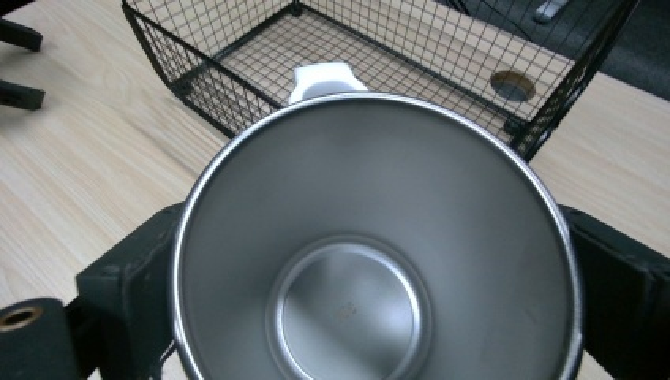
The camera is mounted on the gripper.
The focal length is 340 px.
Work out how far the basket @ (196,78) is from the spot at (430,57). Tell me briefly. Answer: ~26.7 cm
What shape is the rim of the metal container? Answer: The rim is round, like a circle.
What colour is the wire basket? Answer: Black
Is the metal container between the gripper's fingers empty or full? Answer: Empty
